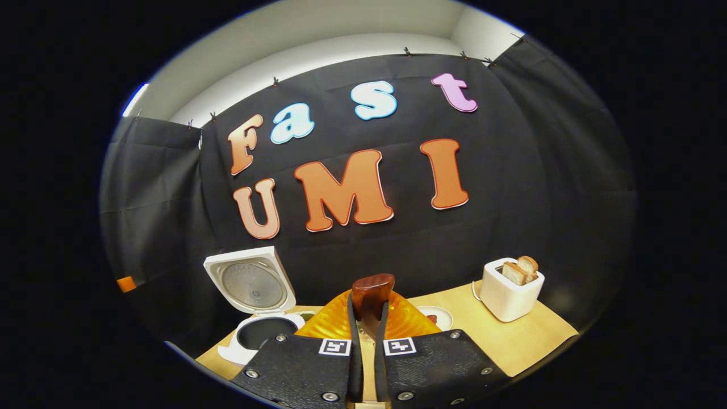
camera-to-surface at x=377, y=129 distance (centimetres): 68.1
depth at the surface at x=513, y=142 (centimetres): 61.1
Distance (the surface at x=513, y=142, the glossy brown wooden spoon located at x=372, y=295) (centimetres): 97.5
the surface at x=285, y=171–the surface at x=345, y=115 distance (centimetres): 38.4
